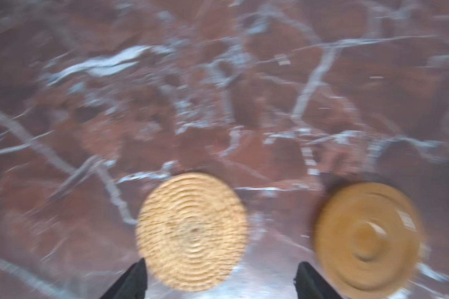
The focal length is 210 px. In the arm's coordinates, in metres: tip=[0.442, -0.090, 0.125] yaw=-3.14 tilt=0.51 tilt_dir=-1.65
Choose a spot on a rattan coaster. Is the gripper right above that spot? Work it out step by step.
Rattan coaster: at (191, 227)
Where the gripper would land: (213, 216)
Error right in the picture: about -0.022 m
Error up in the picture: about -0.010 m
Picture right, in the arm's axes = (cos(yaw), sin(yaw)) = (cos(-3.14), sin(-3.14)) = (-1.000, -0.002)
Picture up, in the arm's axes = (-sin(yaw), cos(yaw)) = (0.002, -1.000)
Move = error right * picture right + error up * picture up = -0.022 * (-1.000, -0.002) + (-0.010) * (0.002, -1.000) = (0.022, 0.010) m
Target = tip + move = (0.442, -0.090) + (0.022, 0.010) = (0.464, -0.080) m
Length of the move = sqrt(0.022^2 + 0.010^2) = 0.024 m
Lined up (within 0.02 m)? 0.024 >= 0.02, so no
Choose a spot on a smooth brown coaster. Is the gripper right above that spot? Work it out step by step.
Smooth brown coaster: at (368, 226)
Where the gripper would land: (213, 216)
Error right in the picture: about 0.154 m
Error up in the picture: about -0.011 m
Picture right, in the arm's axes = (cos(yaw), sin(yaw)) = (cos(-3.14), sin(-3.14)) = (-1.000, -0.002)
Picture up, in the arm's axes = (-sin(yaw), cos(yaw)) = (0.002, -1.000)
Move = error right * picture right + error up * picture up = 0.154 * (-1.000, -0.002) + (-0.011) * (0.002, -1.000) = (-0.154, 0.011) m
Target = tip + move = (0.442, -0.090) + (-0.154, 0.011) = (0.288, -0.079) m
Length of the move = sqrt((-0.154)^2 + 0.011^2) = 0.154 m
Lined up (within 0.02 m)? 0.154 >= 0.02, so no
